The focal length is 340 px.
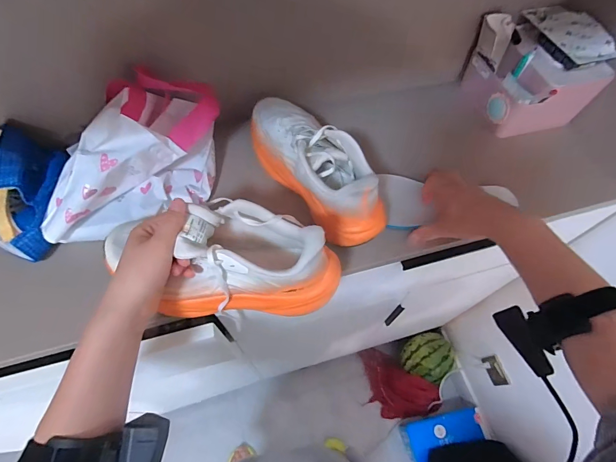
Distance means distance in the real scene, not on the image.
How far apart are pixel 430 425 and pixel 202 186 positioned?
1169 millimetres

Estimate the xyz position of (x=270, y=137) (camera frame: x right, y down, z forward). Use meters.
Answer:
(-0.054, -0.134, 0.484)

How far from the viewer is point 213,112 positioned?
18.81 inches

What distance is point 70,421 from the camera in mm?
281

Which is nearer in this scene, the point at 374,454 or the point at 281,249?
the point at 281,249

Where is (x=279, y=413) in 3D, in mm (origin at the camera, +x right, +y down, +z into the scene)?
(-117, 747, 1411)

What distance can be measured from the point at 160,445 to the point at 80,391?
82 millimetres

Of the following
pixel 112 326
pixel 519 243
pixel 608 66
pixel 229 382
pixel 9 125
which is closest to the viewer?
pixel 112 326

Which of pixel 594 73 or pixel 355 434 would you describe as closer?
pixel 594 73

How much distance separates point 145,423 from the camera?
295 mm

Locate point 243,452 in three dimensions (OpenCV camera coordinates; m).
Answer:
(-0.224, 0.768, 1.201)

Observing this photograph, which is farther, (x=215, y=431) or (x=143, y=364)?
(x=215, y=431)

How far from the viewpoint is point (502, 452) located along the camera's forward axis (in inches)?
43.84

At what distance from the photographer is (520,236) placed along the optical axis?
0.368 metres

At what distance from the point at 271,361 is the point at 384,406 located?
19.22 inches

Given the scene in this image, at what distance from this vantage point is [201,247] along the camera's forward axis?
352 millimetres

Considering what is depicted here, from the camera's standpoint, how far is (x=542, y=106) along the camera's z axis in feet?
1.953

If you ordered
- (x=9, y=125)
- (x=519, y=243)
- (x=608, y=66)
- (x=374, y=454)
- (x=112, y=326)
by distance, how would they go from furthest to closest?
(x=374, y=454) → (x=608, y=66) → (x=9, y=125) → (x=519, y=243) → (x=112, y=326)

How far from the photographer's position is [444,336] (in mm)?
1323

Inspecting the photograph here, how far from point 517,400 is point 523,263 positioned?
0.876 metres

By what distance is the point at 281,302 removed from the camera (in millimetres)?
373

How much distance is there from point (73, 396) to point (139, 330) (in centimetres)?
6.7

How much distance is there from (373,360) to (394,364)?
10.6cm
